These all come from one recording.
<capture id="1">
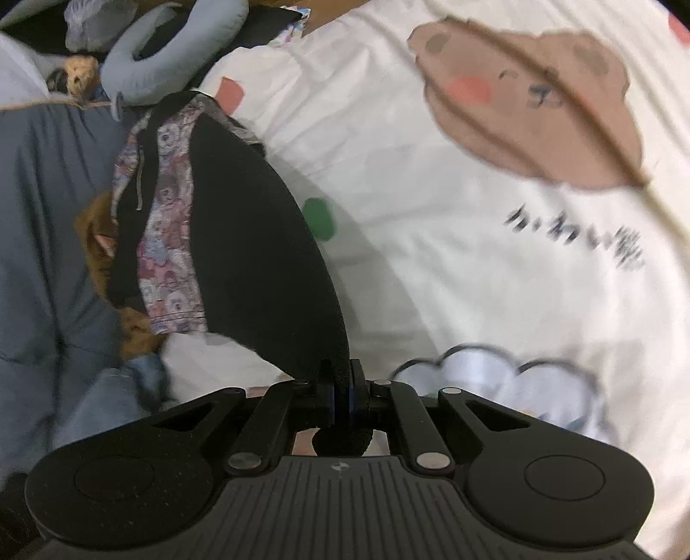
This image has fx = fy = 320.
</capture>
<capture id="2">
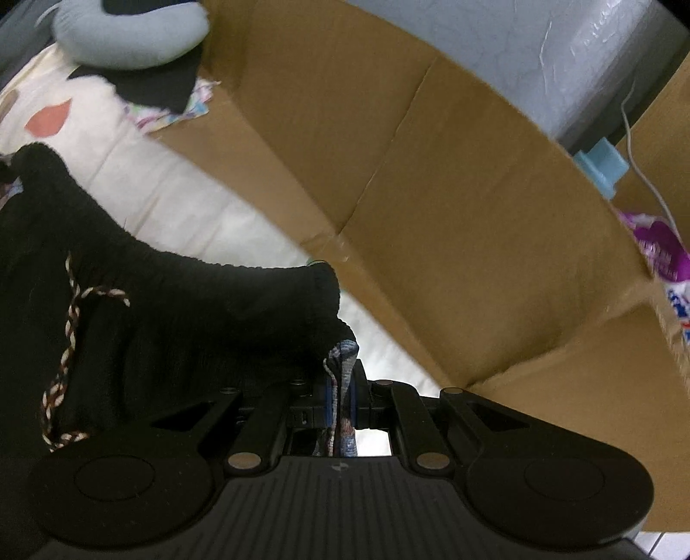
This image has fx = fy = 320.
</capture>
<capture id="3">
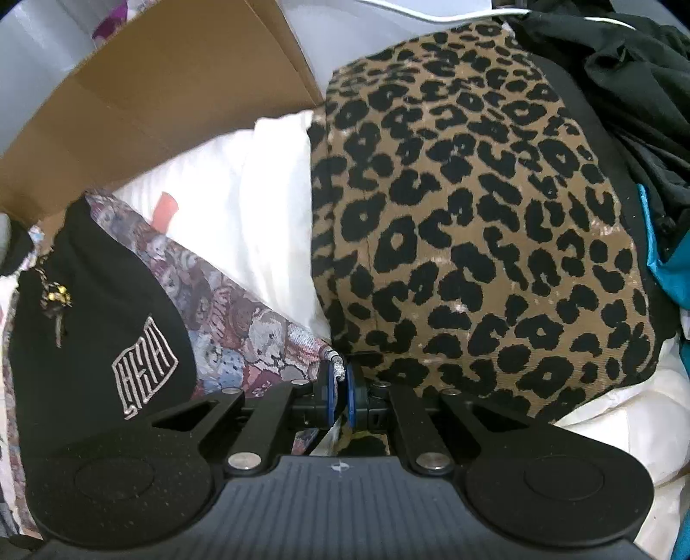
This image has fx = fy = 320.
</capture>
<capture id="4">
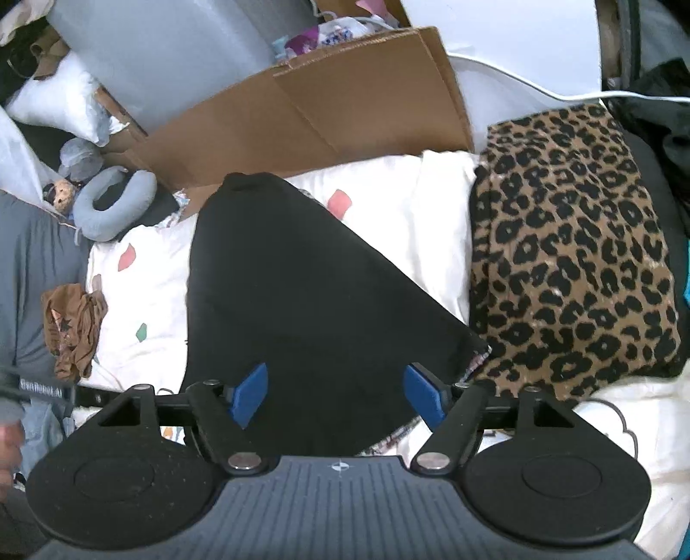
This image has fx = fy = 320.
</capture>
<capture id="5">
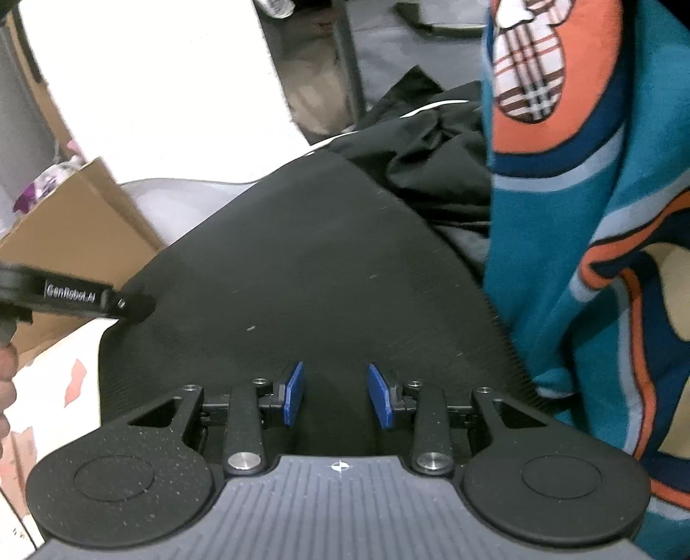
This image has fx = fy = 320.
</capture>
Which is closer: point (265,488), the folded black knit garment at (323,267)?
It's point (265,488).
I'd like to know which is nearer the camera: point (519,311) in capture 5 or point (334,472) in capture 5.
Point (334,472) in capture 5.
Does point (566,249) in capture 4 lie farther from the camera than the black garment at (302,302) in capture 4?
No
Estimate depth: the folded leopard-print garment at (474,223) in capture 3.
Around 152 mm.
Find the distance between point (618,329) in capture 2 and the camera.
145 mm.
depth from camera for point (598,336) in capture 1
I'd estimate 151 mm.
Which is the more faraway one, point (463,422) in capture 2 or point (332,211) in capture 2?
Probably point (332,211) in capture 2.
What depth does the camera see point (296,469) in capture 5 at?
Roughly 56 mm.
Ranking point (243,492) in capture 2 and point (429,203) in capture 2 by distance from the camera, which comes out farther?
That would be point (429,203) in capture 2.
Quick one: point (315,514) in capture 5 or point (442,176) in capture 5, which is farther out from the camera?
Probably point (442,176) in capture 5.
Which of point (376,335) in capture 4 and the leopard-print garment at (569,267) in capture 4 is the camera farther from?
Point (376,335) in capture 4, by depth.
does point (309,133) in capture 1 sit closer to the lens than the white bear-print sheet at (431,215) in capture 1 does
No
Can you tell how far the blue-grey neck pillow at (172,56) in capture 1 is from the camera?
348 mm or so.
